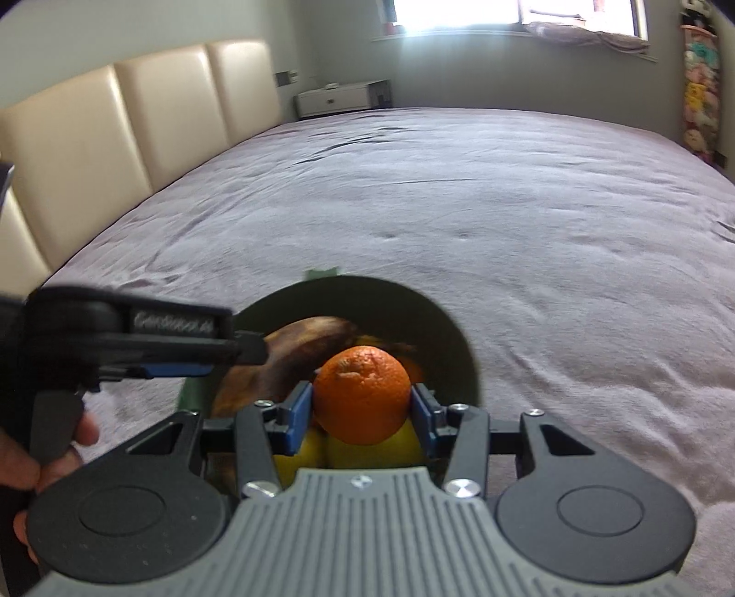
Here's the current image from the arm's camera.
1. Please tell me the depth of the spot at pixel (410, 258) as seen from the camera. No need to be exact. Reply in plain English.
Looks like 41 centimetres.
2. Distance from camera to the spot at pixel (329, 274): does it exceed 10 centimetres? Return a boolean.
true
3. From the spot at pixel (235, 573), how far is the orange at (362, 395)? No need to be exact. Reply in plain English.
Roughly 9 centimetres in a straight line.
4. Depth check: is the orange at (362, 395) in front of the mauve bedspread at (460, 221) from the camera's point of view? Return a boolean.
true
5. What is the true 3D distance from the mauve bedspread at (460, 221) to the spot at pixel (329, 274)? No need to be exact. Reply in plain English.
Just about 28 centimetres.
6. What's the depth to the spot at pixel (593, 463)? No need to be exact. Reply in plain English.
I'd say 6 centimetres.
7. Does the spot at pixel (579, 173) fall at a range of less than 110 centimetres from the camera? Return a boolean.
true
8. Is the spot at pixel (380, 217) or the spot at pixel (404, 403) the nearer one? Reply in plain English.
The spot at pixel (404, 403), by the look of it.
